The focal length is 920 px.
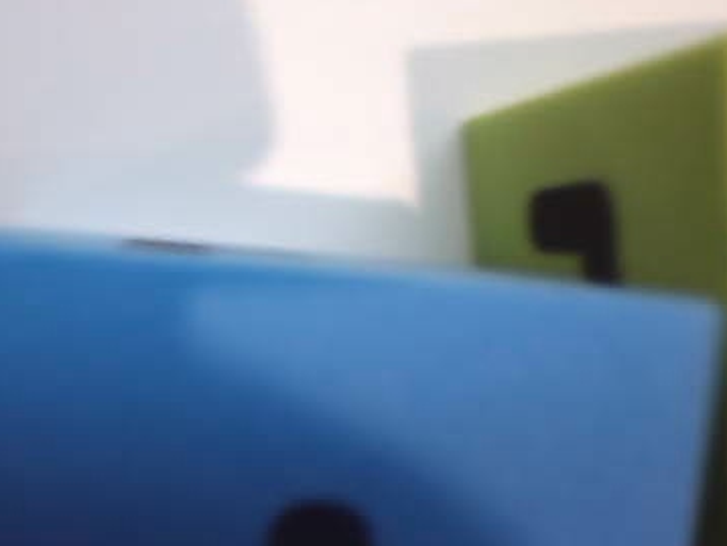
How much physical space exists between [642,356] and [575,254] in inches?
1.10

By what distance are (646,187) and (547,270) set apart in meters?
0.018

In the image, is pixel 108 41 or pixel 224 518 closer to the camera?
pixel 224 518

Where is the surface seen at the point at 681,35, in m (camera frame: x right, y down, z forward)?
(0.034, -0.026, 0.109)

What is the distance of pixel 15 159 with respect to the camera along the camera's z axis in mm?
94

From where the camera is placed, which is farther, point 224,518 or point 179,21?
point 179,21

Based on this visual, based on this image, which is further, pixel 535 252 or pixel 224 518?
pixel 535 252

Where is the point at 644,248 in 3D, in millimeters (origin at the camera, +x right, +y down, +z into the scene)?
(20, -2, 70)

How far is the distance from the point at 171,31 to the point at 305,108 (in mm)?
16

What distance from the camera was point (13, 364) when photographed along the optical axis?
0.045 meters

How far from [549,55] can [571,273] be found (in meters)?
0.034

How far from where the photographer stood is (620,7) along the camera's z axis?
0.107m

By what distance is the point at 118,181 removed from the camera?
97 mm

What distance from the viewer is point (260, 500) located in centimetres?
4.8

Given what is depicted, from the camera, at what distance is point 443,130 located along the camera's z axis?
10.4cm

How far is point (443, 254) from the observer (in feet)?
0.343

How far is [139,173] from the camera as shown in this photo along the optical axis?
0.318 feet

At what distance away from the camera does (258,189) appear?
0.327 ft

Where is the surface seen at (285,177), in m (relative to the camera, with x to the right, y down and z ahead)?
(-0.008, -0.010, 0.100)

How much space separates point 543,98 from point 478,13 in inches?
0.95
